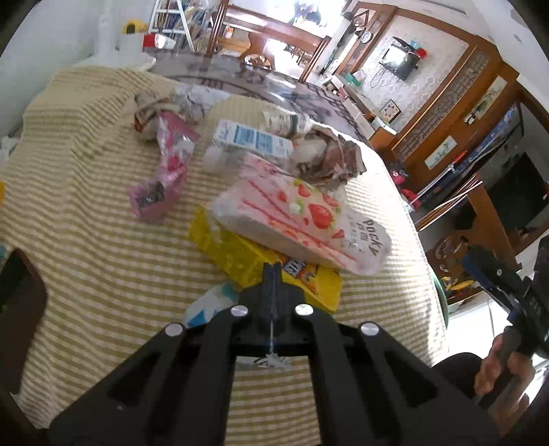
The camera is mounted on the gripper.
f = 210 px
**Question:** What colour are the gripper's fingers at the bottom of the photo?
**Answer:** The gripper's fingers are black.

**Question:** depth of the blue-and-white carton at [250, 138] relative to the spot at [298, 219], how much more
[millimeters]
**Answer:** 107

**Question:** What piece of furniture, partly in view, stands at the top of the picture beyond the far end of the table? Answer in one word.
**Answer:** Chair

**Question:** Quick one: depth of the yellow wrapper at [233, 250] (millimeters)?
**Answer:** 155

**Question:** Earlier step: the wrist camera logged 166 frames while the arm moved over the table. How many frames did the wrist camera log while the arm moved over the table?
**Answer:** 166 frames

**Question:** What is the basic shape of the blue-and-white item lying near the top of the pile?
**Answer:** A rectangular box

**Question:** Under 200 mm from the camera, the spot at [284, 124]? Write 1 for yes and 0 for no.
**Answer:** 0

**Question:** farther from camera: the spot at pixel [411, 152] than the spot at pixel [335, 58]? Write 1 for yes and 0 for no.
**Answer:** 0

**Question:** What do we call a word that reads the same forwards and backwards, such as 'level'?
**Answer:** A palindrome

